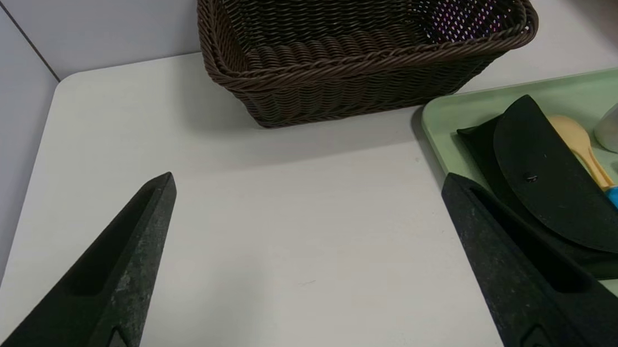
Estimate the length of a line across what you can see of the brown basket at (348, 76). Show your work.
True span ≈ 25.8 cm
Opposite edges: (204, 62), (490, 62)
Span in the image = 490 - 204 = 286 px
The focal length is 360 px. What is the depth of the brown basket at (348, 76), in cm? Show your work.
Distance = focal length × true span / span in the image = 360 × 25.8 / 286 = 32.5 cm
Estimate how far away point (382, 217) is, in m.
0.329
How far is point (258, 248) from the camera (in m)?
0.324
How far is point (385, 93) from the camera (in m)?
0.362
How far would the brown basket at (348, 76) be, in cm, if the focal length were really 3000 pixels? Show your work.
Distance = focal length × true span / span in the image = 3000 × 25.8 / 286 = 270.6 cm
